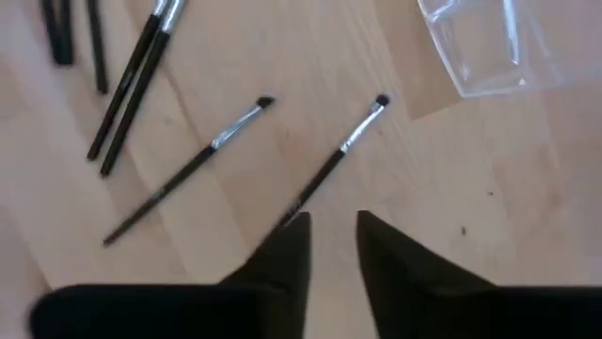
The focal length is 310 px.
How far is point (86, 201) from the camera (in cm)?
20.2
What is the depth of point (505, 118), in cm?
21.2
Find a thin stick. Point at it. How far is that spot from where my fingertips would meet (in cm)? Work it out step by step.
Where the fingertips would meet: at (331, 223), depth ≈ 10.9 cm
Thin stick: at (264, 103), depth ≈ 19.8 cm
Forward = object depth - fingertip depth = 19.8 - 10.9 = 8.9 cm
Right of the fingertips ≈ -3.5 cm
Down from the fingertips ≈ -6.3 cm
Straight-line distance = sqrt(forward^2 + right^2 + down^2) = sqrt(8.9^2 + (-3.5)^2 + (-6.3)^2) = 11.5 cm
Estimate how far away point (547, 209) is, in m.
0.226
